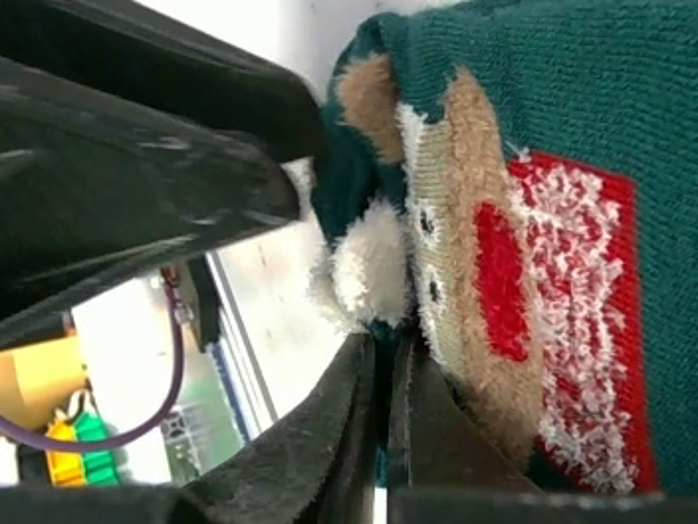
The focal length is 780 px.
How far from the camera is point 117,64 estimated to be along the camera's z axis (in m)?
0.122

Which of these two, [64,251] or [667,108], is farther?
[64,251]

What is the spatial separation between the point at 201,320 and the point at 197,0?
19.0cm

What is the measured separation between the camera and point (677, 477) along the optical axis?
2.99 inches

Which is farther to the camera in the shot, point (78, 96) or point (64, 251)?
point (64, 251)

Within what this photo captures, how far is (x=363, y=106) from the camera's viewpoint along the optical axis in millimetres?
122

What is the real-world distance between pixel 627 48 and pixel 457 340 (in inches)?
2.19

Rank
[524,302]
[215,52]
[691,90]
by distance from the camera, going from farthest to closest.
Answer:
[215,52] → [524,302] → [691,90]

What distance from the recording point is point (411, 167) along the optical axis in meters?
0.118

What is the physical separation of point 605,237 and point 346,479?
0.038m

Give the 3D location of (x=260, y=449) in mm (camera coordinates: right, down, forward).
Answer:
(-10, 21, 90)

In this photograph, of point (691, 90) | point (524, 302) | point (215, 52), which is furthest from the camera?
point (215, 52)

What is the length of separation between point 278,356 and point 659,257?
0.821ft

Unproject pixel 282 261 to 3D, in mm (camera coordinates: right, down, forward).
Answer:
(-22, 0, 264)

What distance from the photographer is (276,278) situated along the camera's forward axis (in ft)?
0.924

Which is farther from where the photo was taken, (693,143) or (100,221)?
(100,221)

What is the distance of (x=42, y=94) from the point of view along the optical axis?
0.109 m

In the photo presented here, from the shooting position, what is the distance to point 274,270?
0.281 metres

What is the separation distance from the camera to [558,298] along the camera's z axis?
8.7 cm

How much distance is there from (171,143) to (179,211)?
0.012 meters

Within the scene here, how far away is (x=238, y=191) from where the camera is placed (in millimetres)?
114

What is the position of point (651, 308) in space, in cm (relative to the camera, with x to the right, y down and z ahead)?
(3.0, 0.5, 7.4)

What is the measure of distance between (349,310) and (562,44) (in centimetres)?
6.7
